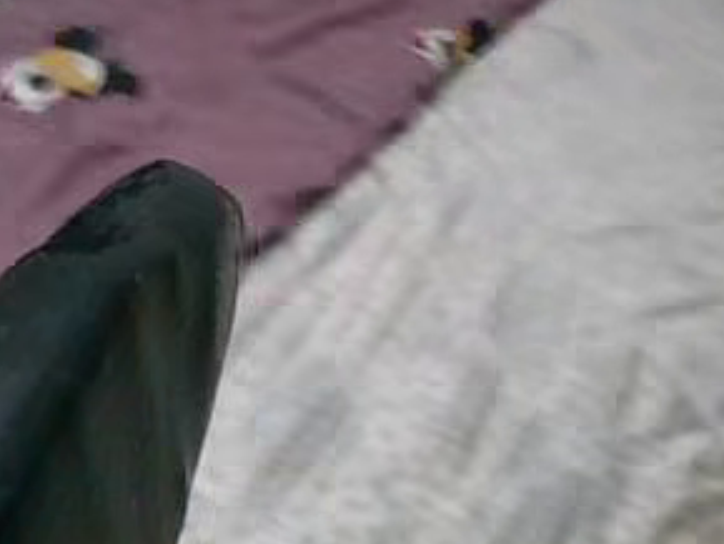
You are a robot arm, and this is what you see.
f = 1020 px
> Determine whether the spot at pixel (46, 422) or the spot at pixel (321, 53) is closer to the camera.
the spot at pixel (46, 422)
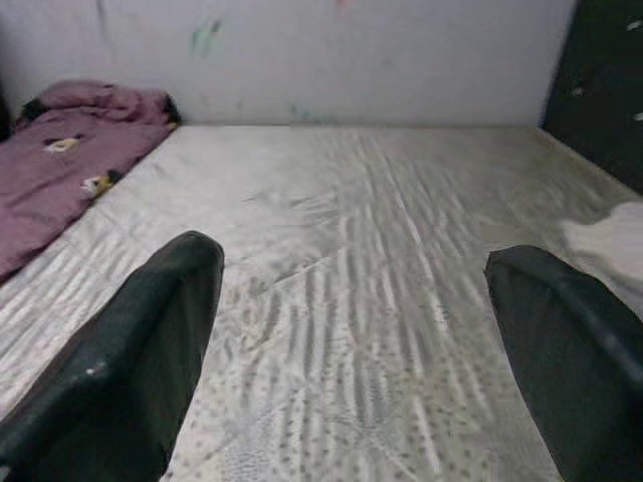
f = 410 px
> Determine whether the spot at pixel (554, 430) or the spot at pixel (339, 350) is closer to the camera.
the spot at pixel (554, 430)
